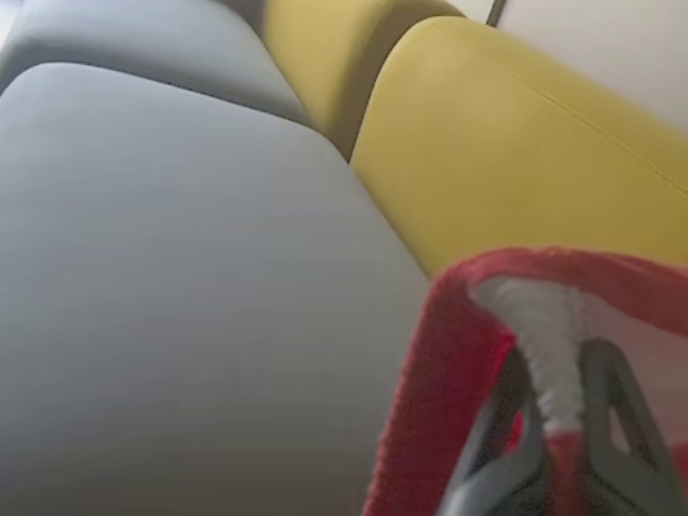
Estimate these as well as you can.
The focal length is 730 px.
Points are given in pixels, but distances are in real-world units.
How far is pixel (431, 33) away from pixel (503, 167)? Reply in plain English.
Straight-line distance, pixel (431, 33) to pixel (503, 167): 19.3 inches.
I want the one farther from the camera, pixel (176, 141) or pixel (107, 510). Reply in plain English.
Of pixel (176, 141) and pixel (107, 510), the one with the larger depth is pixel (176, 141).
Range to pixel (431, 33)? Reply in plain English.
Relative to the camera, pixel (431, 33) sits at a depth of 56.7 inches.
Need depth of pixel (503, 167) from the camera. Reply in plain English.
From the viewpoint of this photo, pixel (503, 167) is 42.1 inches away.
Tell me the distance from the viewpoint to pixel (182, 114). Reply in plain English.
Pixel (182, 114) has a depth from the camera of 48.9 inches.
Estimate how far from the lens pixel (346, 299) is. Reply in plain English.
In this image, the depth of pixel (346, 299) is roughly 34.1 inches.
